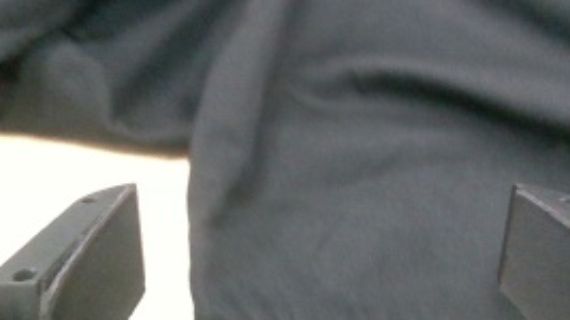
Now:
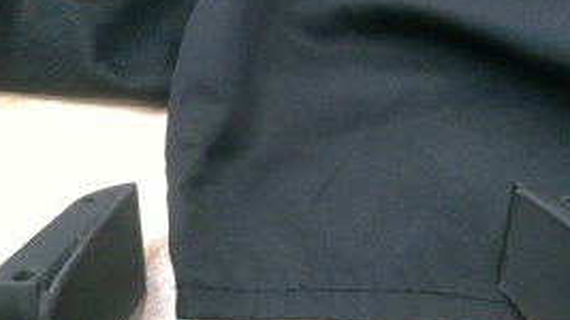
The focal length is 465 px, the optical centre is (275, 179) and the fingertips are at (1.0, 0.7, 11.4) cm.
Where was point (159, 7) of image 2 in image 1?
[170, 70]
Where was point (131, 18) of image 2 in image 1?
[145, 78]
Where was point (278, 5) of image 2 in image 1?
[288, 67]
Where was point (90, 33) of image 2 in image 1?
[108, 89]
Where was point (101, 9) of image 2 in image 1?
[119, 69]
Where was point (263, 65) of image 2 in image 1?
[270, 116]
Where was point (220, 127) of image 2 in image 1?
[238, 170]
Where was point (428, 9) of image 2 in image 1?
[425, 72]
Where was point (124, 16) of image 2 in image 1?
[140, 76]
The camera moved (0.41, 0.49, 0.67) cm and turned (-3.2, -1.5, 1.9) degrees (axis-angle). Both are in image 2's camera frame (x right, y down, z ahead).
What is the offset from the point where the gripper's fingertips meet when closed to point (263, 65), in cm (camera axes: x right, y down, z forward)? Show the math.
Same point in image 1: (270, 116)
Lens distortion: small
Without the rotation = (270, 116) rotated by (3.2, 1.5, -1.9) degrees = (280, 89)
Shift in y = 89 - 65 = 24 px
Pixels from centre = 89 - 179 = -90 px
Depth = (focal length * move down - pixels from centre * move ahead) / shift = (465 * 0.49 - (-90) * 0.67) / 24 = (227.85 - (-60.3)) / 24 = 288.15 / 24 = 12.0 cm
Right of the camera = (x - centre x) * depth / focal length = (263 - 275) * 12.0 / 465 = -0.3 cm
Down from the camera = (y - centre y) * depth / focal length = (65 - 179) * 12.0 / 465 = -2.9 cm
Offset = (right, down, depth) - fingertips = (-0.3, -2.9, 12.0) - (1.0, 0.7, 11.4) = (-1.3, -3.6, 0.6) cm
Between the fingers? no
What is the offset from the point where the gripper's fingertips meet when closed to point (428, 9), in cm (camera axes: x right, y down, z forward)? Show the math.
Same point in image 1: (425, 72)
Lens distortion: small
Without the rotation = (425, 72) rotated by (3.2, 1.5, -1.9) degrees = (437, 38)
Shift in y = 38 - 9 = 29 px
Pixels from centre = 38 - 179 = -141 px
Depth = (focal length * move down - pixels from centre * move ahead) / shift = (465 * 0.49 - (-141) * 0.67) / 29 = (227.85 - (-94.47)) / 29 = 322.32 / 29 = 11.1 cm
Right of the camera = (x - centre x) * depth / focal length = (428 - 275) * 11.1 / 465 = 3.7 cm
Down from the camera = (y - centre y) * depth / focal length = (9 - 179) * 11.1 / 465 = -4.1 cm
Offset = (right, down, depth) - fingertips = (3.7, -4.1, 11.1) - (1.0, 0.7, 11.4) = (2.7, -4.8, -0.3) cm
Between the fingers? no
